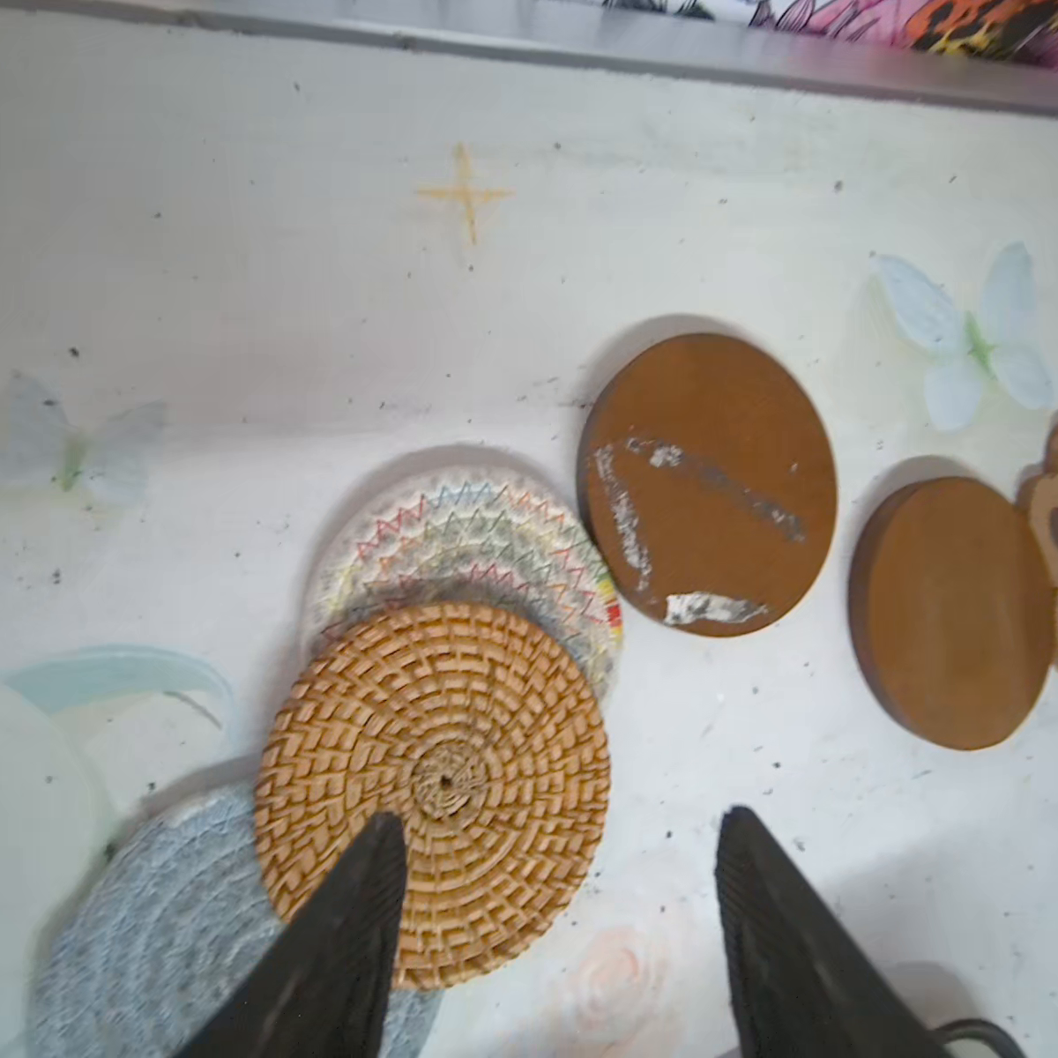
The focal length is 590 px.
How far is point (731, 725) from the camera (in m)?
0.230
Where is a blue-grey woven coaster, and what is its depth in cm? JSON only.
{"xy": [171, 931], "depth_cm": 16.5}
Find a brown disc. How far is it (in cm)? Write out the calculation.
Pixel: (706, 457)
Edges: (643, 353), (777, 619)
Size in pixels = sqrt((777 - 643)**2 + (619 - 353)**2) = 298 px
Physical size ~ 10.8 cm
Distance = focal length * physical size / size in pixels = 590 * 10.8 / 298 = 21.4 cm
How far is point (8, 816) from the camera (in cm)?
16.1
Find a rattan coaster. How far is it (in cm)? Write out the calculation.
Pixel: (442, 725)
Edges: (291, 701), (585, 875)
Size in pixels = sqrt((585 - 291)**2 + (875 - 701)**2) = 342 px
Physical size ~ 10.6 cm
Distance = focal length * physical size / size in pixels = 590 * 10.6 / 342 = 18.3 cm
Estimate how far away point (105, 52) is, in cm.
18.7
